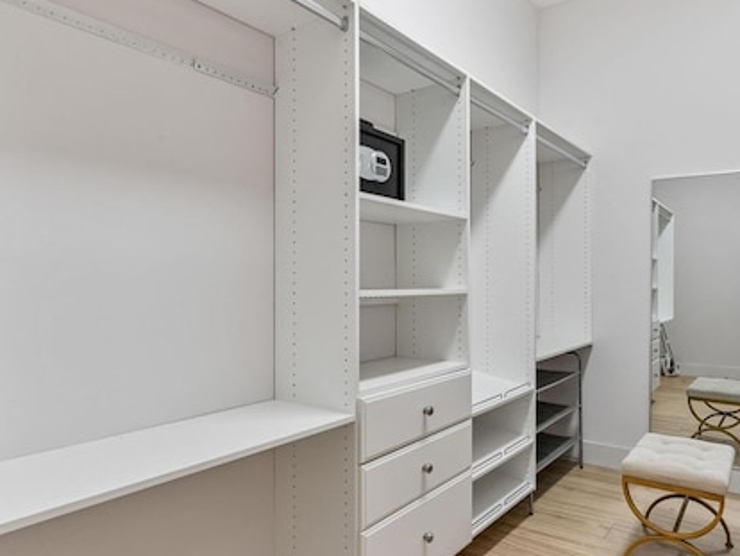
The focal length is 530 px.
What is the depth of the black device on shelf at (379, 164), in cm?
194.7
